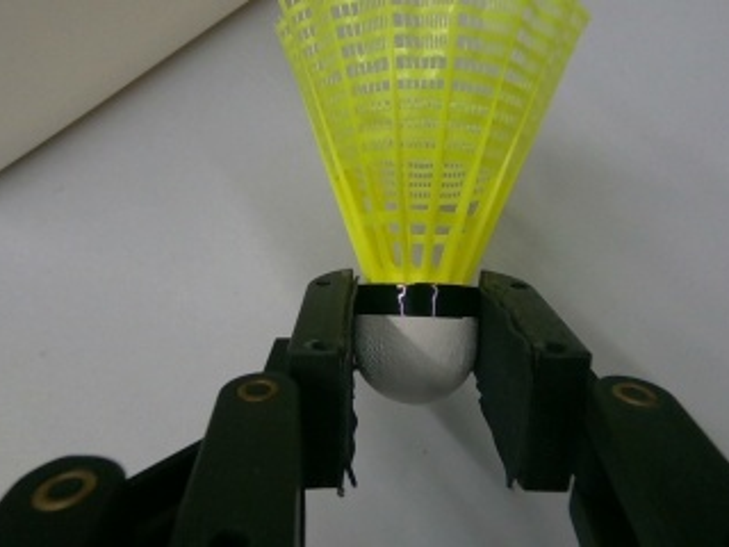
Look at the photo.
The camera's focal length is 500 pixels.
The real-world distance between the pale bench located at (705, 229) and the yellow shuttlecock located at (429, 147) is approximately 4.2 in.
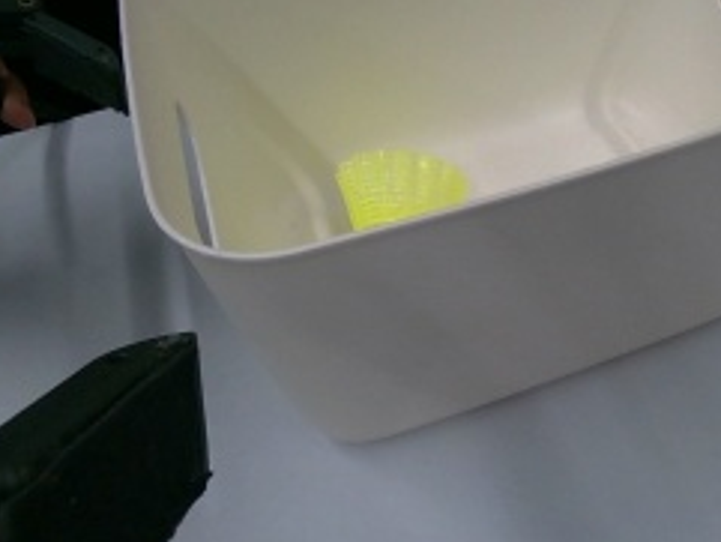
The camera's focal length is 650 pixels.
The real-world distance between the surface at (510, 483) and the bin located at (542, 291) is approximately 3.9 in.
